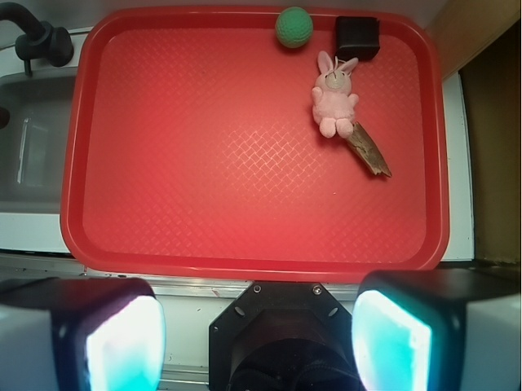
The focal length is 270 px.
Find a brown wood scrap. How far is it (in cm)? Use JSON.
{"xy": [369, 150], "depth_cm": 27.1}
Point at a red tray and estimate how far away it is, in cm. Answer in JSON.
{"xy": [188, 179], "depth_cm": 29.3}
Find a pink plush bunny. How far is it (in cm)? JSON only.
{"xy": [334, 95], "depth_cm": 26.3}
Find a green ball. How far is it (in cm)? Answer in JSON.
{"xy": [294, 27], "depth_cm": 27.6}
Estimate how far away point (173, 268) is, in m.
0.273
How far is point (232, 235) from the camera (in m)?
0.286
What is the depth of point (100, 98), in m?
0.306
